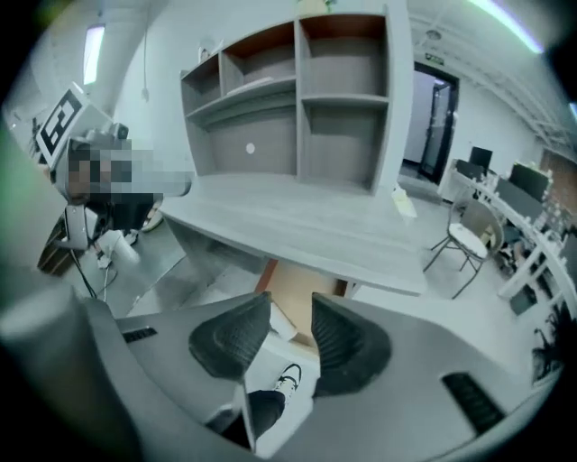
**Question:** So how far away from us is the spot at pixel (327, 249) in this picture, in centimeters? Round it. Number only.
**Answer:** 21

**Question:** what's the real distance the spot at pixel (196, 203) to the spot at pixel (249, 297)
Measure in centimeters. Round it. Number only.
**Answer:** 41

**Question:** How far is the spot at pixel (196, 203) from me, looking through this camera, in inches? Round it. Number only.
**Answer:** 15

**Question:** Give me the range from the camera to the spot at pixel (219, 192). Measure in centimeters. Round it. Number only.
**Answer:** 44

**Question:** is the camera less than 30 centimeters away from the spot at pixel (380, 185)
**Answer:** No.

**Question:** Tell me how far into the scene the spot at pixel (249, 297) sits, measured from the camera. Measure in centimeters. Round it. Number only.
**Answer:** 10

